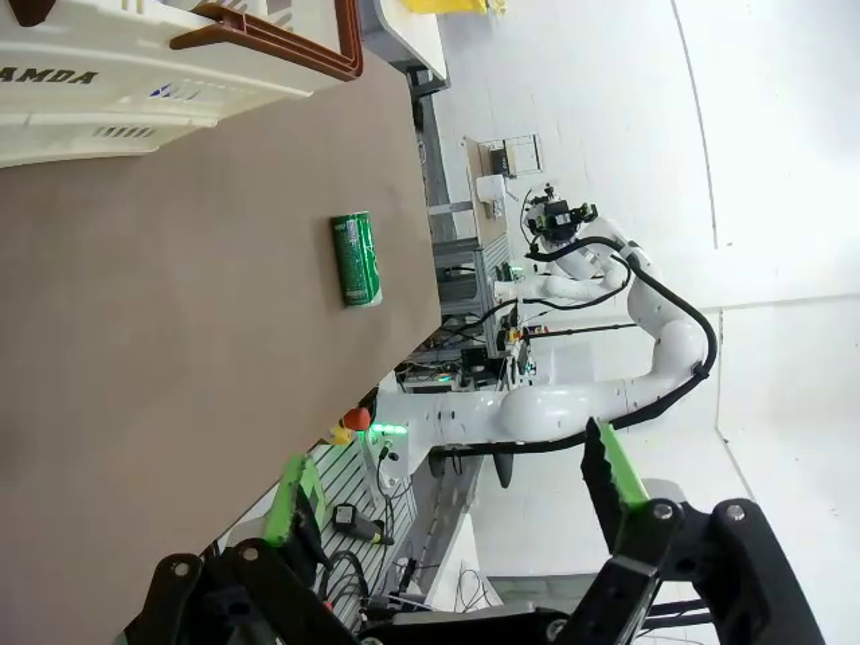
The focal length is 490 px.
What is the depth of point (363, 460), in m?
1.001
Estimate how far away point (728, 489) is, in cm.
333.8
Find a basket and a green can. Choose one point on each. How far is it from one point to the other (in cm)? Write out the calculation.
Basket: at (109, 77), depth ≈ 17.0 cm
Green can: at (354, 231), depth ≈ 66.0 cm
Offset across the image ≈ 4.7 cm
Depth offset = 66.0 − 17.0 = 49.0 cm
Straight-line distance = √(offset across the image² + depth offset²) = √(4.7² + 49.0²) = 49.2 cm
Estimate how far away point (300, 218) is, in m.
0.578
